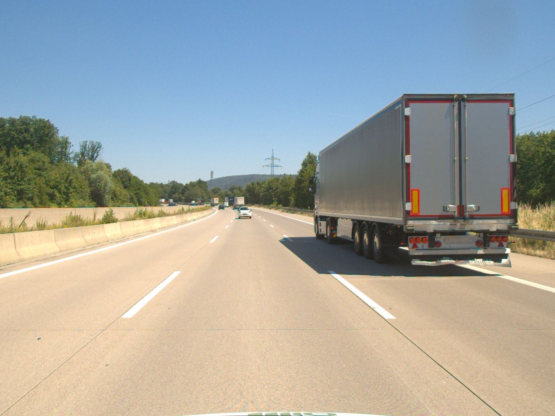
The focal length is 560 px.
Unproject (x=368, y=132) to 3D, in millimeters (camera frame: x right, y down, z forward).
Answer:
(2665, -2106, 16407)

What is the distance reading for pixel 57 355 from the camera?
18.4 feet

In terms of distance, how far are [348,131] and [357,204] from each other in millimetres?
2826

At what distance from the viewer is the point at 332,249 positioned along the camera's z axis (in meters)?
19.2

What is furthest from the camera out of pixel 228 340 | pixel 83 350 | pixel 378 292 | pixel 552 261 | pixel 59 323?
pixel 552 261

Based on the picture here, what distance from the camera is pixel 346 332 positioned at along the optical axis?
676 cm

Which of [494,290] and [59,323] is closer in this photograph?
[59,323]

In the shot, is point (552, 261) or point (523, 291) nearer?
point (523, 291)

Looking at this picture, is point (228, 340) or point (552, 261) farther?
point (552, 261)

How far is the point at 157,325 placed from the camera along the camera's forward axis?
715 centimetres

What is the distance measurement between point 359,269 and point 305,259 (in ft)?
8.49

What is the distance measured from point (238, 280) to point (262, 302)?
8.91 feet

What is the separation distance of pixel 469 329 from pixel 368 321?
1.26 metres

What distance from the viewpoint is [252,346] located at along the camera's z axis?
19.9ft

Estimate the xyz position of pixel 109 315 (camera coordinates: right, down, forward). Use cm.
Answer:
(-235, 144, 777)

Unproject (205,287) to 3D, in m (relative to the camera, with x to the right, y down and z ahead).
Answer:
(-1.34, 1.41, 10.33)

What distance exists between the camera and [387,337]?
6503 millimetres

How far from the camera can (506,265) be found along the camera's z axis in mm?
11724

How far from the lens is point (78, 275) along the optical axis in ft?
41.7

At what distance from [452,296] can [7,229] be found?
1481 cm

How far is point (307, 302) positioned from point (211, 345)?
10.0ft

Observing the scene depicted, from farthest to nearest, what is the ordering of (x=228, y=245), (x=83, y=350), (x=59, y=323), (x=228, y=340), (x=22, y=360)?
1. (x=228, y=245)
2. (x=59, y=323)
3. (x=228, y=340)
4. (x=83, y=350)
5. (x=22, y=360)

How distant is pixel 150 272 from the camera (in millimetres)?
13083
